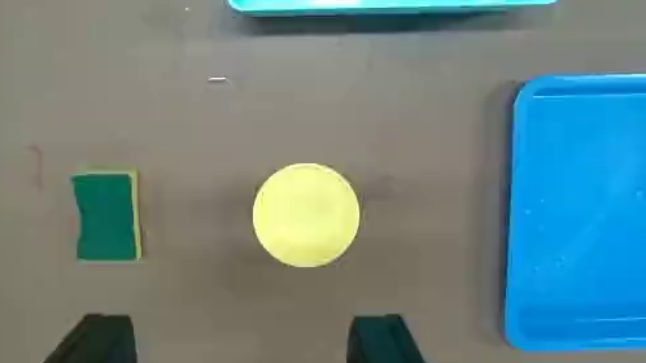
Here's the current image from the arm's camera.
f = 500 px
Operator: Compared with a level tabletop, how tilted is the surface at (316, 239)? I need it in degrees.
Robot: ~16 degrees
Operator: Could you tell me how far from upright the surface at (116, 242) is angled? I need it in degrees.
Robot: ~87 degrees
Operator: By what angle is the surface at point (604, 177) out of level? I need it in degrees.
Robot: ~0 degrees
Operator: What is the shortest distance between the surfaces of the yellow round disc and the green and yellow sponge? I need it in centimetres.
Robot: ~13.7 centimetres
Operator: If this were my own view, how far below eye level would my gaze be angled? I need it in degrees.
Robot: ~78 degrees
